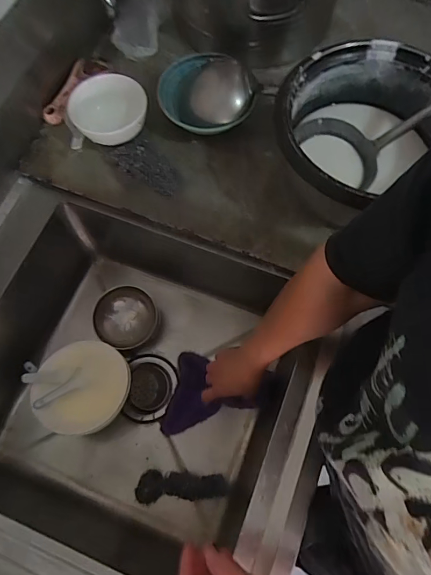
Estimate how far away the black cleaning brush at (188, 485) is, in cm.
63.4
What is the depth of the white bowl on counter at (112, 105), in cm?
59.4
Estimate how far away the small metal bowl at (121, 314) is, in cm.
71.3
